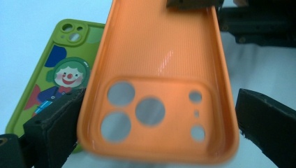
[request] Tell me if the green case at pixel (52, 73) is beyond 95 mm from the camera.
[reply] Yes
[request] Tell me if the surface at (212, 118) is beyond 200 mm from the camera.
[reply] No
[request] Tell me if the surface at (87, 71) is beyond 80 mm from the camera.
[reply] Yes
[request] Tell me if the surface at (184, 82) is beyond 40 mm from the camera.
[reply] Yes
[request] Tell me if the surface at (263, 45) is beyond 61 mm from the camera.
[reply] Yes
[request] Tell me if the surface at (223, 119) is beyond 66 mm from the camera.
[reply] Yes
